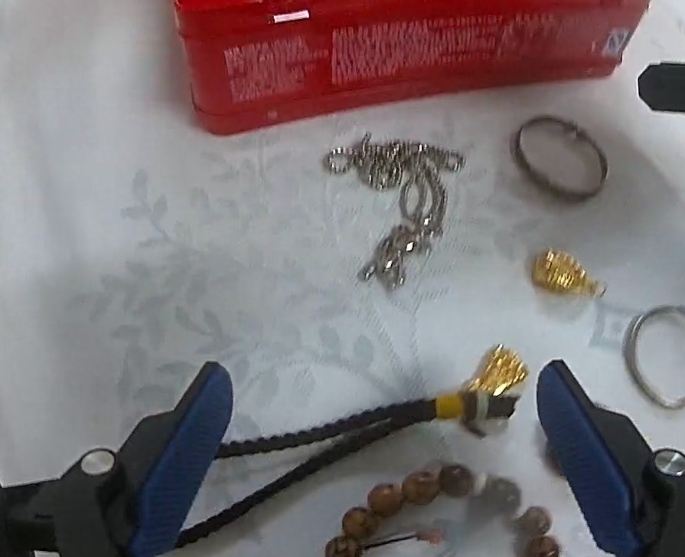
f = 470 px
Where along the depth axis is the point at (409, 378), counting from the camera (m)?
Answer:
0.16 m
Order the red tin box at (383, 69) and the point at (341, 498) by distance to the camera: which is closest?
Answer:
The point at (341, 498)
The point at (193, 475) is it farther from camera than the gold charm at (559, 272)? Return a boolean.
Answer:
False
Which is nearest the camera out of the point at (16, 157) and the point at (605, 505)?
Answer:
The point at (605, 505)
closer one? the point at (53, 329) / the point at (453, 545)
Answer:
The point at (453, 545)
What's the length of the vector from the gold charm at (559, 272) to the point at (193, 475) (m)?
Answer:
0.15 m
What is the true 3D distance from the point at (409, 378) to the red tin box at (383, 69) (m)?
Answer:
0.13 m
